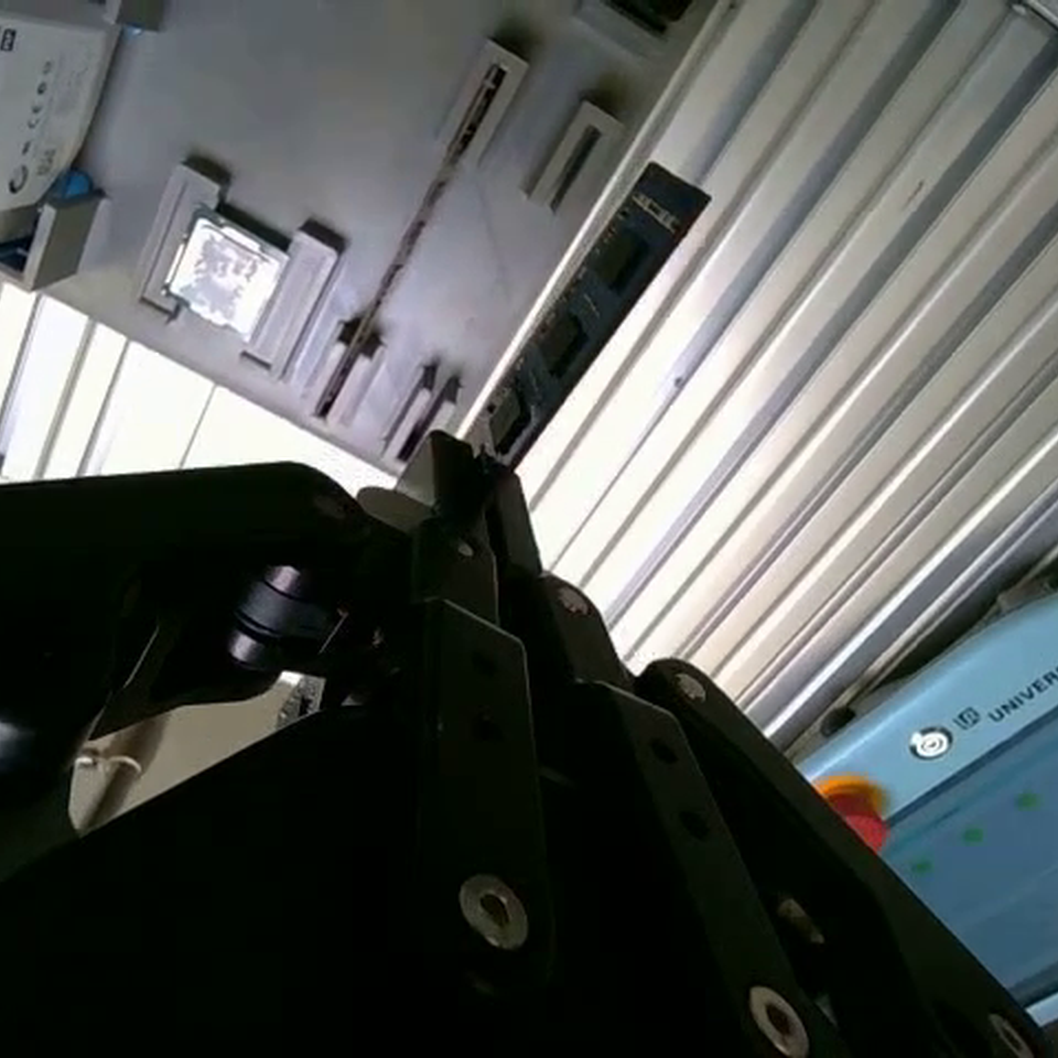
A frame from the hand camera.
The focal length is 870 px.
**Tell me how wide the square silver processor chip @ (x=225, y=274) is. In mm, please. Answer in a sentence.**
The real-world width of the square silver processor chip @ (x=225, y=274) is close to 36 mm.

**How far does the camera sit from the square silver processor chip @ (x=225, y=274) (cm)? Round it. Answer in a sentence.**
Relative to the camera, the square silver processor chip @ (x=225, y=274) sits at a depth of 32 cm.

